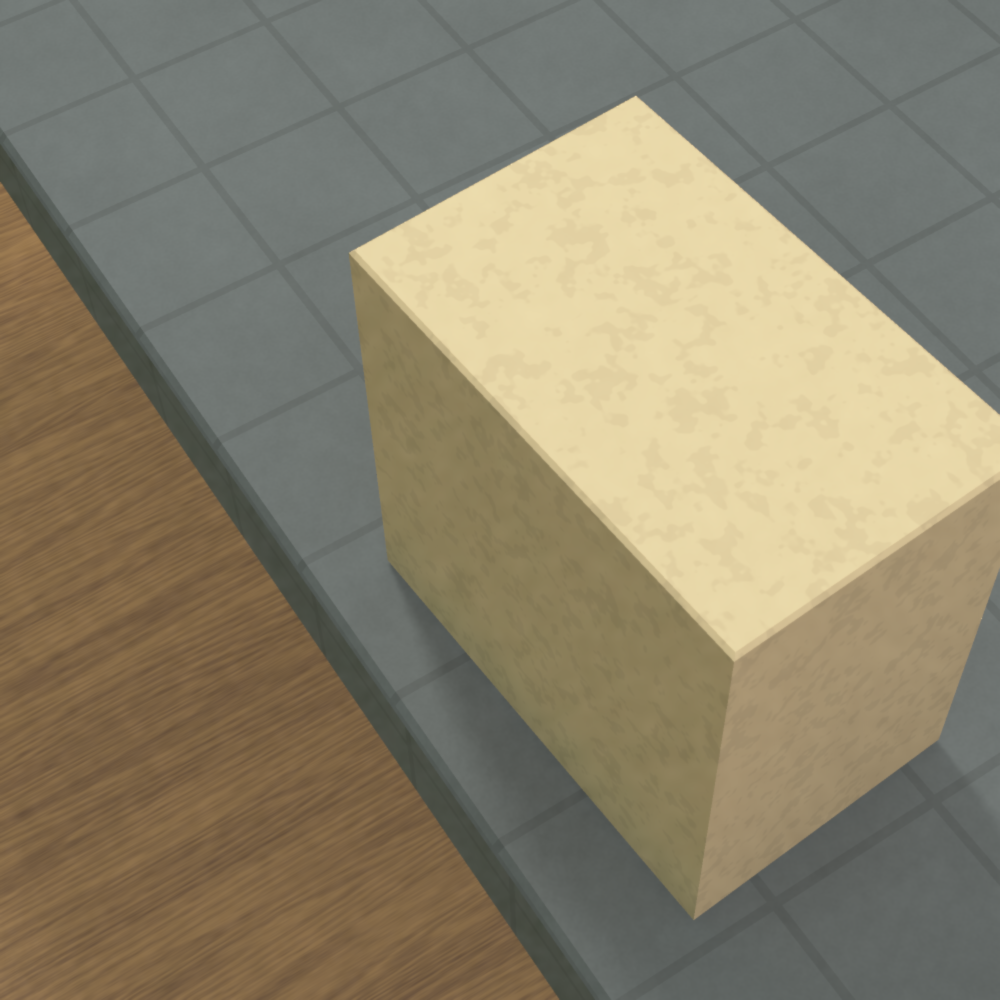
[INFO] range to the box at (676, 492): 290 millimeters.
[INFO] the spot at pixel (506, 415) distance from lens: 300 millimeters.
[INFO] larger camera distance the spot at pixel (819, 84) or the spot at pixel (606, 306): The spot at pixel (819, 84).
[INFO] far object the spot at pixel (304, 971) vs the spot at pixel (667, 704): The spot at pixel (304, 971).
[INFO] true distance the box at (676, 492) to the spot at pixel (506, 415): 30 millimeters.
[INFO] the spot at pixel (667, 704)–the spot at pixel (819, 84) distance: 228 millimeters.
